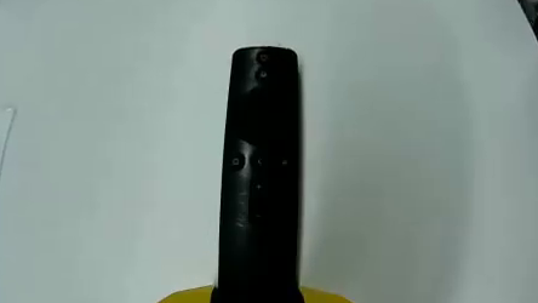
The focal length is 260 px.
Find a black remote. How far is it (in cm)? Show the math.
Pixel: (259, 188)
Endpoints: (221, 186), (299, 192)
Span in the image = √((299 − 221)² + (192 − 186)²) = 78 px
True span ≈ 3.5 cm
Depth = focal length × true span / span in the image = 260 × 3.5 / 78 = 11.7 cm
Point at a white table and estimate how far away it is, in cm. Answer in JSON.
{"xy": [442, 150], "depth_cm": 13.4}
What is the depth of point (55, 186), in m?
0.14
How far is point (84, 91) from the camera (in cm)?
15.4
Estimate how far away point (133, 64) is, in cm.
15.6
